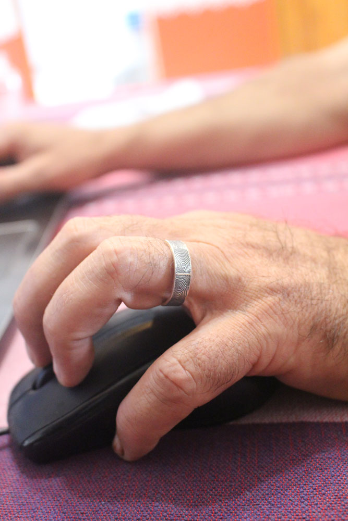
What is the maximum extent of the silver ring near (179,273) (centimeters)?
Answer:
around 2.2 cm
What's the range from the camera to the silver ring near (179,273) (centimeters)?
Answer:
around 25.5 cm
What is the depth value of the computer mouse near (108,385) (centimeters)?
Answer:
around 26.8 cm
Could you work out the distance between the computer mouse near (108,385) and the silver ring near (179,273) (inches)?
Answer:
around 1.9 in
